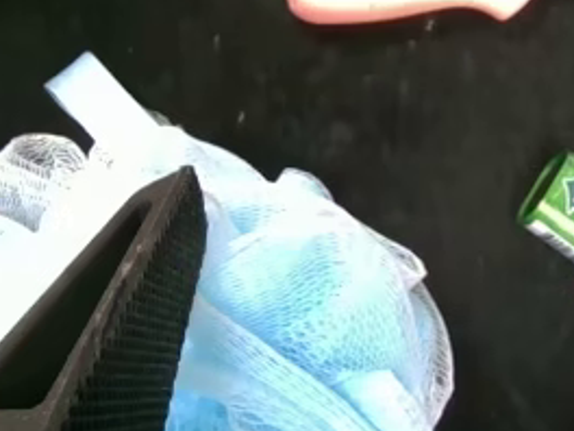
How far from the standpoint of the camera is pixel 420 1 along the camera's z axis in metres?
0.233

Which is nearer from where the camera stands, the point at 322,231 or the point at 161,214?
the point at 161,214

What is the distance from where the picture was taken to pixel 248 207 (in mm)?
143

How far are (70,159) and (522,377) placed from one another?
15.9cm

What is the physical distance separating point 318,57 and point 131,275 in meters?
0.160

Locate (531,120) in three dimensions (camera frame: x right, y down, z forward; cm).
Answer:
(9.0, -3.5, 24.8)

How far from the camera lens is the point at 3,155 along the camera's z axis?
0.543 feet

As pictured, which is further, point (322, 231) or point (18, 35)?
point (18, 35)

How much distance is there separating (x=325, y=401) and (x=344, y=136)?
0.128 meters

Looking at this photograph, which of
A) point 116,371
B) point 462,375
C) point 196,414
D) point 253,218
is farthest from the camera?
point 462,375

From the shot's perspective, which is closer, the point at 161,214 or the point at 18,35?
the point at 161,214

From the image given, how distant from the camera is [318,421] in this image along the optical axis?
125 mm

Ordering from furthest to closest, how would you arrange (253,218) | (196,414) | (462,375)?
1. (462,375)
2. (253,218)
3. (196,414)

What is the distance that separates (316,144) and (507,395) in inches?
4.16

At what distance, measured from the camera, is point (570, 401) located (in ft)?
0.753

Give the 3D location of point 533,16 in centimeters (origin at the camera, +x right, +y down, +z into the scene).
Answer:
(9.4, -7.6, 25.5)

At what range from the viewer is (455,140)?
0.797ft

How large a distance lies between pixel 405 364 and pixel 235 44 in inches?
5.33

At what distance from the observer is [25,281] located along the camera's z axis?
141mm

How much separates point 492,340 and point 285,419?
0.424 feet

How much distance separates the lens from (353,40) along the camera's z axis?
24.6cm

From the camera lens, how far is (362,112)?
24.1 cm

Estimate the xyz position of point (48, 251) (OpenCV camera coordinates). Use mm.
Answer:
(-44, 7, 142)
